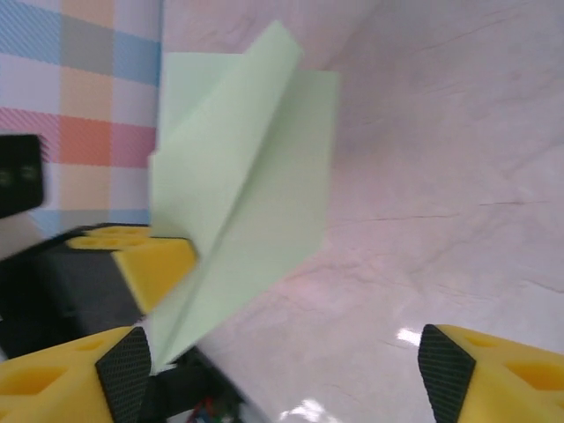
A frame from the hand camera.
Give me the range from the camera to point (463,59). 8.9 in.
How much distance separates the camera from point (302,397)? 14.0 in.
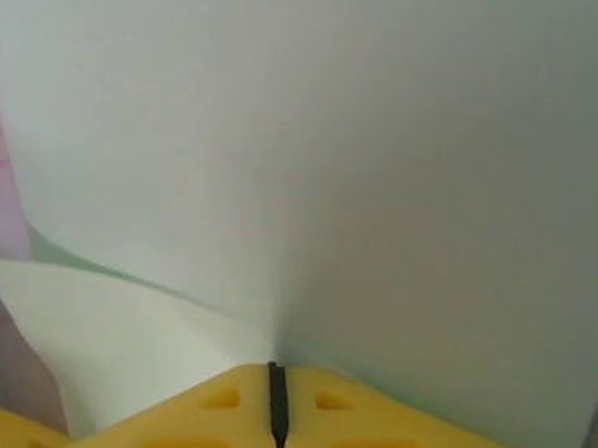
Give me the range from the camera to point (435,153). 2.7 in.
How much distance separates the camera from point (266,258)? 3.5 in.
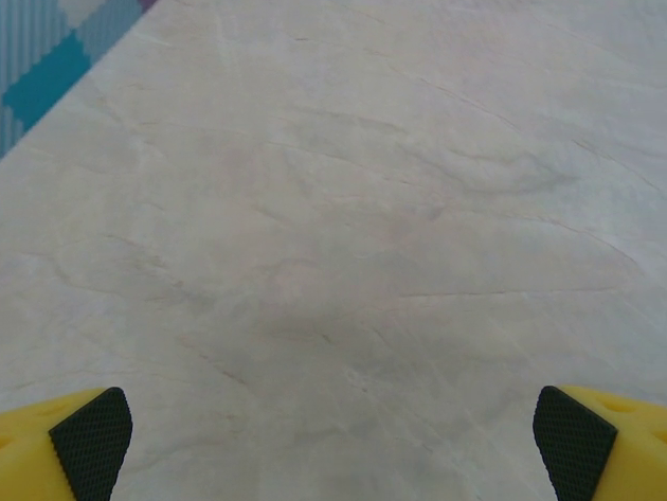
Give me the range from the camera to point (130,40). 12.0 in.
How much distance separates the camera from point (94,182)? 9.2 in.
